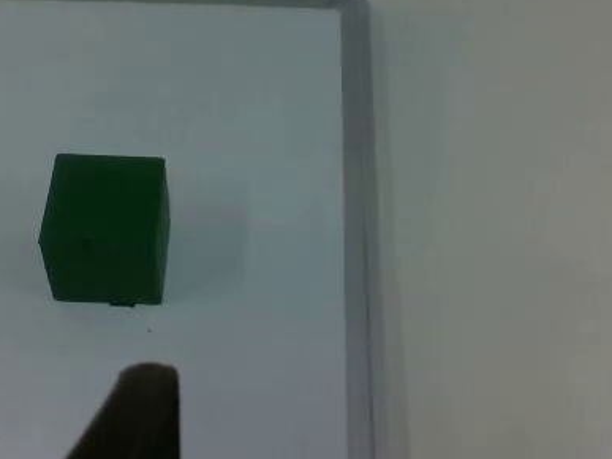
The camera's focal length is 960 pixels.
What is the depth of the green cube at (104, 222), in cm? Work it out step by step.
True span ≈ 6.6 cm
Opposite edges: (101, 302), (107, 155)
Apparent span = √((107 - 101)² + (302 - 155)²) = 147 px
Depth = focal length × true span / apparent span = 960 × 6.6 / 147 = 43.1 cm
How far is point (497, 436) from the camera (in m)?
0.395
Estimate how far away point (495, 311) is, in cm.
43.3
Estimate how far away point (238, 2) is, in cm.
57.3
